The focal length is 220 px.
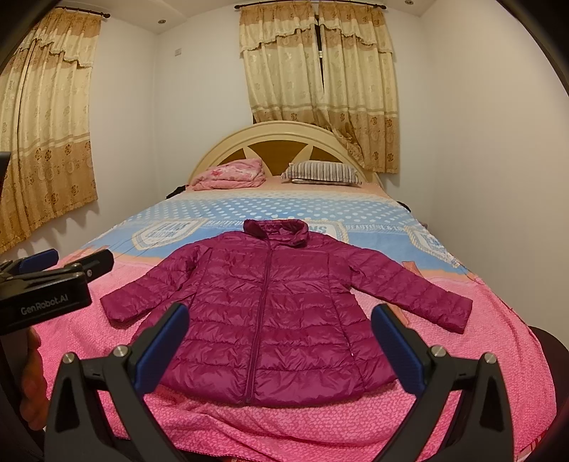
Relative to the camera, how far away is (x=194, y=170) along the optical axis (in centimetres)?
206.8

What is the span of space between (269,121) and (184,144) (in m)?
0.944

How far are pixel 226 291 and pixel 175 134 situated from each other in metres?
2.231

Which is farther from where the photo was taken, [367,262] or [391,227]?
[391,227]

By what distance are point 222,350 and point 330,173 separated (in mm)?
1536

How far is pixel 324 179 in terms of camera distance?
5.222 ft

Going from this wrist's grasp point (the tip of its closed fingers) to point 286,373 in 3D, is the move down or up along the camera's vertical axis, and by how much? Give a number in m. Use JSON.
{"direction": "down", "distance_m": 0.148}

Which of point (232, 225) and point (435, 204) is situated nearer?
point (232, 225)

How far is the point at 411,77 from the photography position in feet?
4.362

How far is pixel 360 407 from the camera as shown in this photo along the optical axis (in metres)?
0.220

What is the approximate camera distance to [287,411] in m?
0.227

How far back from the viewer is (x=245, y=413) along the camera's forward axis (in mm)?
226

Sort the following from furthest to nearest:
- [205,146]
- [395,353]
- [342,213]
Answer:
1. [205,146]
2. [342,213]
3. [395,353]

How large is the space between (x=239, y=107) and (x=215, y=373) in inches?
84.66

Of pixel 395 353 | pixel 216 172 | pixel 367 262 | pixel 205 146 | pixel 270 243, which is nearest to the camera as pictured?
pixel 395 353

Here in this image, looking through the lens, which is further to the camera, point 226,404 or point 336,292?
point 336,292

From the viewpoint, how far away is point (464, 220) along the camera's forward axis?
48.09 inches

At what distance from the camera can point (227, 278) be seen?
0.477 meters

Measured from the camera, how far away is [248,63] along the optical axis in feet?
5.045

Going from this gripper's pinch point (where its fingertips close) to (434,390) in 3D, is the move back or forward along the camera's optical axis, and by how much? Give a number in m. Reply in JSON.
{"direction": "back", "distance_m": 0.083}

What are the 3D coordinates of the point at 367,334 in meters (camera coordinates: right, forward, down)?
(0.150, 0.321, 0.155)

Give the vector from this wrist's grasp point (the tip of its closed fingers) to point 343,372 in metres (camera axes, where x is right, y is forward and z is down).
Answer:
(0.091, 0.130, 0.146)

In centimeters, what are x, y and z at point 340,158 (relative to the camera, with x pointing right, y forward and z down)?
(55.8, 178.7, -74.7)

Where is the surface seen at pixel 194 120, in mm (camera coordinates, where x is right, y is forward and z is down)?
(-866, 1893, -1266)

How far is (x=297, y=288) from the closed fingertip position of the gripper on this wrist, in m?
0.337

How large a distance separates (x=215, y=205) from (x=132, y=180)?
54.14 inches

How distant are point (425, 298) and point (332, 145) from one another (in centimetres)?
169.6
